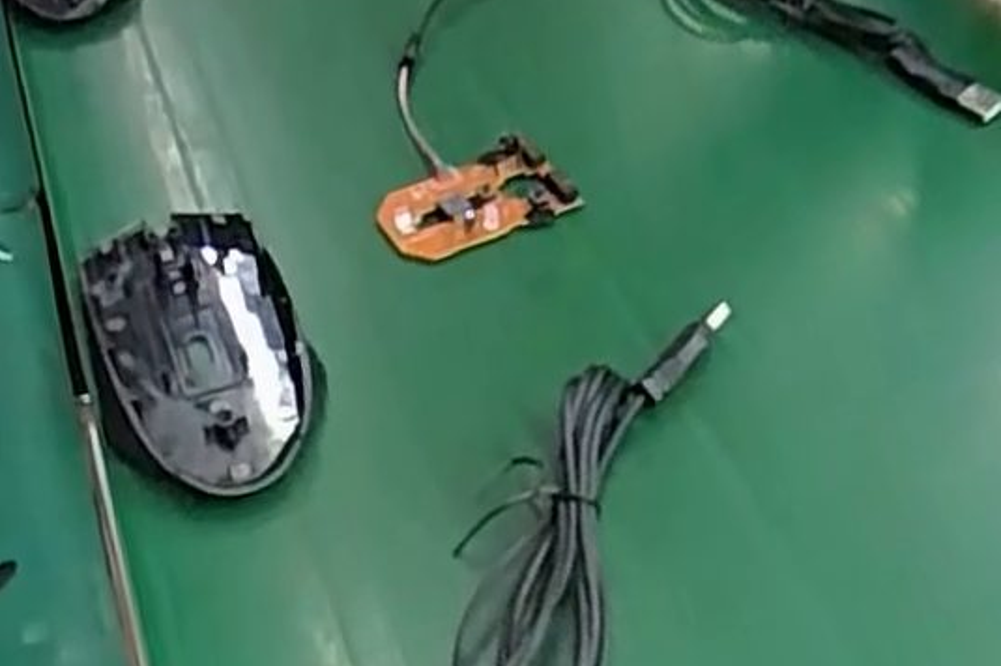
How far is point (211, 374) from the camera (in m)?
0.41
